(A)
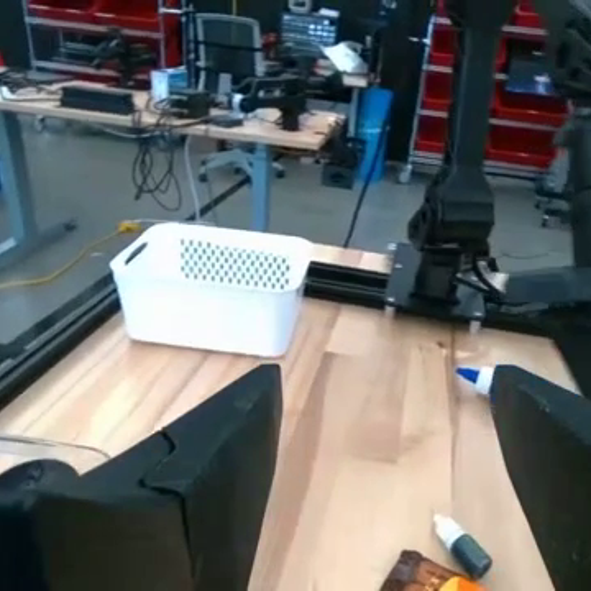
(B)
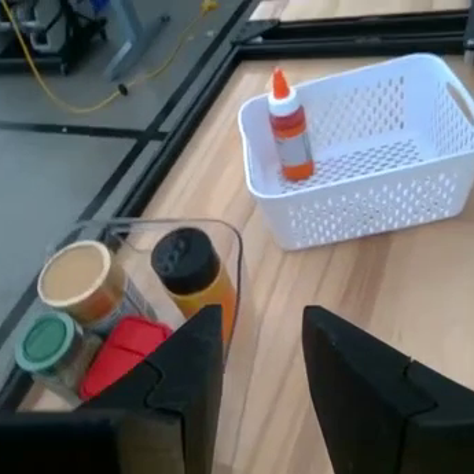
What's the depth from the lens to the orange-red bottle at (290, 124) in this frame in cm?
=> 42.1 centimeters
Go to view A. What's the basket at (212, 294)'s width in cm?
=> 18.7 centimeters
